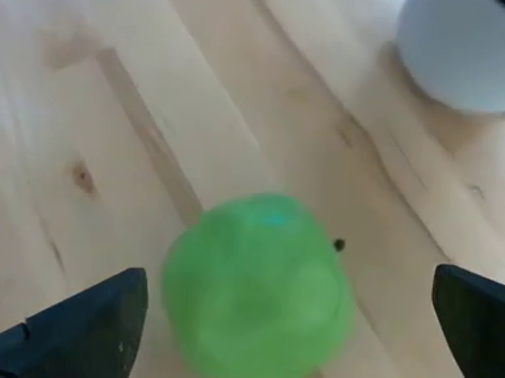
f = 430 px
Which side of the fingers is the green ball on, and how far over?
left by 1.1 centimetres
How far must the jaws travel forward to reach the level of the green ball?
2.8 centimetres
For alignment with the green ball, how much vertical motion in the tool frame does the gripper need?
down by 1.9 centimetres
